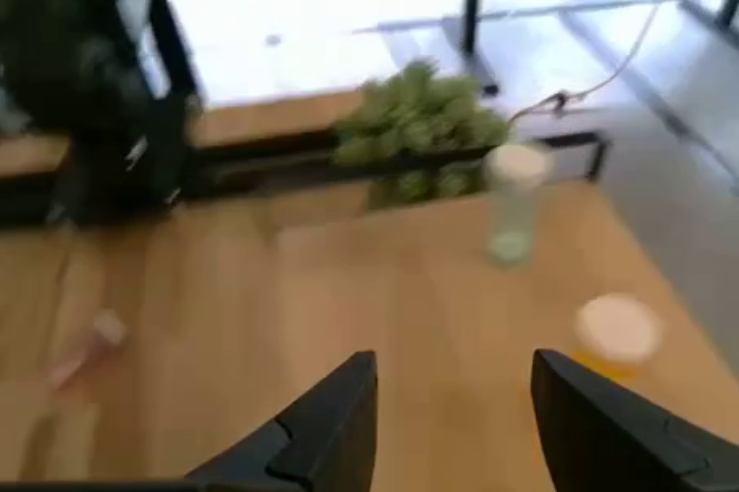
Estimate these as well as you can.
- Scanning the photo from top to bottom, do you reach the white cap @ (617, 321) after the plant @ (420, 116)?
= yes
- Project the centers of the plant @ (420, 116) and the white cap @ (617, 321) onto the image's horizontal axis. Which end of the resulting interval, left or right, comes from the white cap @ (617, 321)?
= right
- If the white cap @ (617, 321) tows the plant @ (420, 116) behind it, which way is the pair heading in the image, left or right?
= right
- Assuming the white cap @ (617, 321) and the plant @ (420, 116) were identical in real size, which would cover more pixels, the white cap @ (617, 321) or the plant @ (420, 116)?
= the white cap
